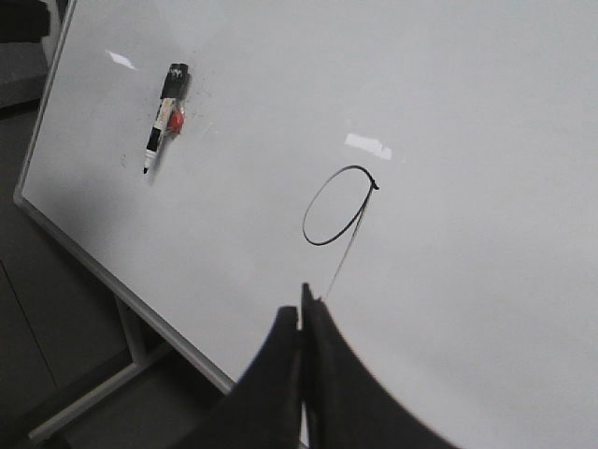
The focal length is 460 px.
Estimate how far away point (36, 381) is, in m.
1.107
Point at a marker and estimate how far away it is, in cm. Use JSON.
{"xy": [175, 81], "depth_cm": 54.7}
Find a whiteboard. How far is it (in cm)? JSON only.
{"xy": [462, 296], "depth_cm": 36.4}
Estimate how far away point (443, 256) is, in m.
0.375
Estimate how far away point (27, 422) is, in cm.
113.2
